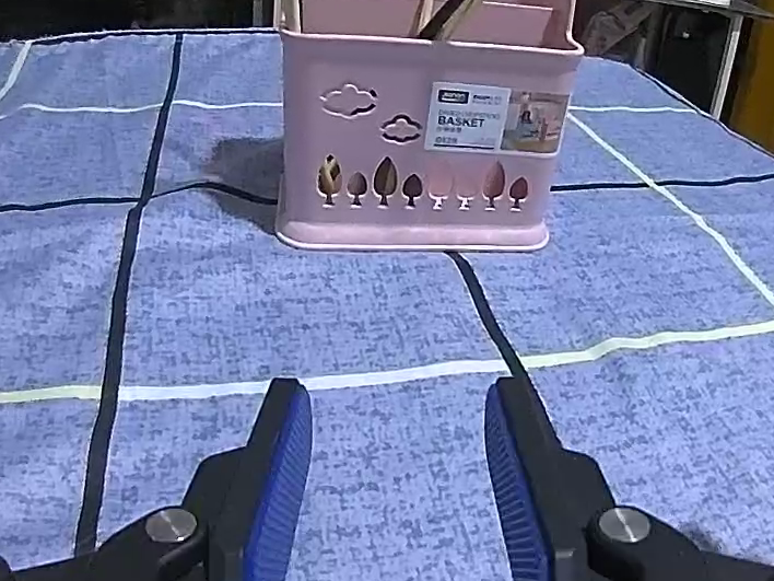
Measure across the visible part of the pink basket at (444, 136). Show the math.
Physical size: about 13.9 cm
Edge pixels: (283, 97), (567, 102)
Apparent size = sqrt((567 - 283)^2 + (102 - 97)^2) = 284 px
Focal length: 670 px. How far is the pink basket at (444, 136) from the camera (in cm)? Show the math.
Distance from the camera = focal length * physical size / apparent size = 670 * 13.9 / 284 = 32.8 cm
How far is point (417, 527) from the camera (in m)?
0.202
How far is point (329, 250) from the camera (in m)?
0.340
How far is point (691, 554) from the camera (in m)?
0.071
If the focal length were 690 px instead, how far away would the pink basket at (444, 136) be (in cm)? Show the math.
Distance from the camera = focal length * physical size / apparent size = 690 * 13.9 / 284 = 33.8 cm
